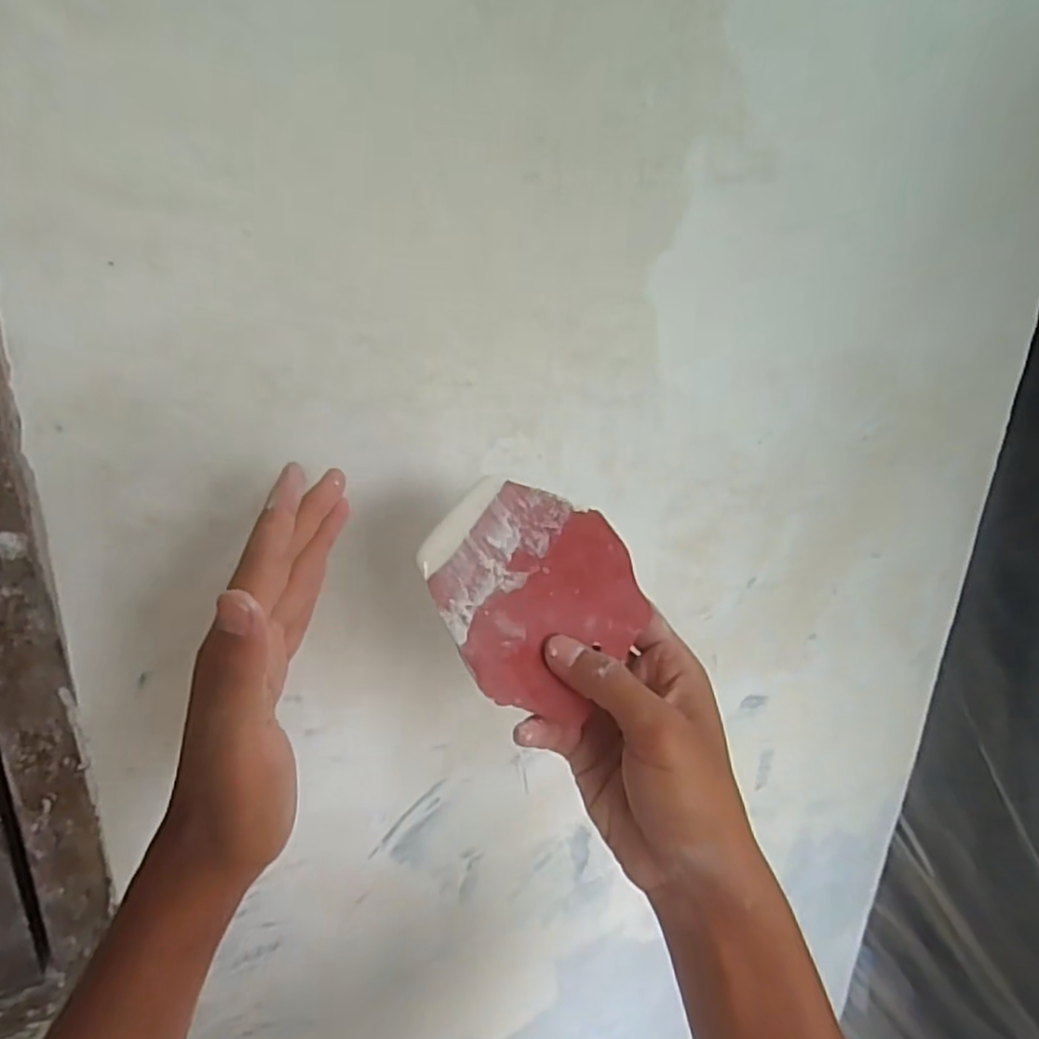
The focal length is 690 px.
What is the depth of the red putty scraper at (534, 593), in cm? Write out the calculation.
Opposite edges: (436, 527), (628, 656)
Physical size ~ 10.5 cm
Size in the image = sqrt((628 - 436)**2 + (656 - 527)**2) = 231 px
Distance from the camera = focal length * physical size / size in the image = 690 * 10.5 / 231 = 31.4 cm
